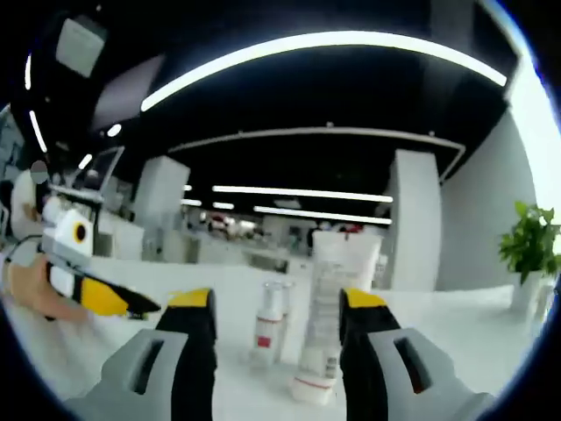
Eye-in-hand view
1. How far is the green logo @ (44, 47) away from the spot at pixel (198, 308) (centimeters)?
I can't see the green logo here.
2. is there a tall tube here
yes
